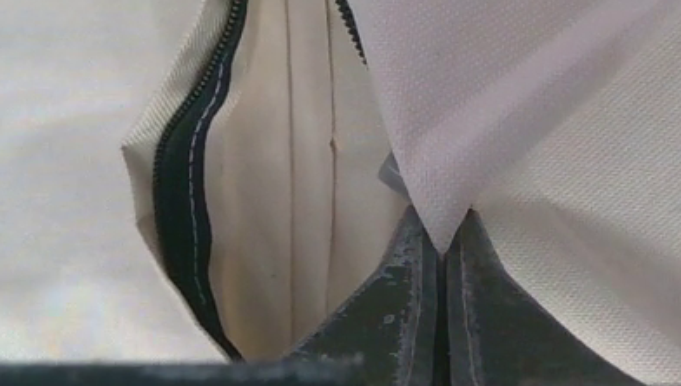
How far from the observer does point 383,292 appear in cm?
9.9

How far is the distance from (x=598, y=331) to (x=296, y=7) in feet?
0.38

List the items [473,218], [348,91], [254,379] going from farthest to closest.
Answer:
[348,91] → [473,218] → [254,379]

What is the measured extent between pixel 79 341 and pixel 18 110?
7.4 centimetres

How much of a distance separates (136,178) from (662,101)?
15.2 centimetres

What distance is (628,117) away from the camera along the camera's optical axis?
17.7 centimetres

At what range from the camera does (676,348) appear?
190mm

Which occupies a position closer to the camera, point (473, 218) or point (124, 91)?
point (473, 218)

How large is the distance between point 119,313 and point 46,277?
0.03 metres

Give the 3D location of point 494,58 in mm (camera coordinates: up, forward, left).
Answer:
(31, 167, -35)

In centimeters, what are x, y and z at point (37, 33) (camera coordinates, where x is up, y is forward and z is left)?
(4.8, 23.6, 8.9)

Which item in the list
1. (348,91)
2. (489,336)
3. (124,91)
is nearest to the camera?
(489,336)

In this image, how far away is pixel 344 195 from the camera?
0.20 meters

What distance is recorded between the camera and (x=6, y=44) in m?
0.24

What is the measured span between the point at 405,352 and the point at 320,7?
0.13 metres

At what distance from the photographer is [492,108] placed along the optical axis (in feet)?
0.56

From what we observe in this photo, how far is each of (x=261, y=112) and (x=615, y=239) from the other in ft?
0.32

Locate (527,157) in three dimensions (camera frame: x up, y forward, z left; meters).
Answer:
(0.009, 0.182, -0.047)

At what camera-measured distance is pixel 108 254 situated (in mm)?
242

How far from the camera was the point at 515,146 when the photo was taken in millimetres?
177

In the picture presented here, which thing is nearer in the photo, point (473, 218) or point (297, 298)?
point (473, 218)

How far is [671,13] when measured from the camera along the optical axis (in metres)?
0.17

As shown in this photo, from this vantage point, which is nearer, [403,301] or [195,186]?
[403,301]
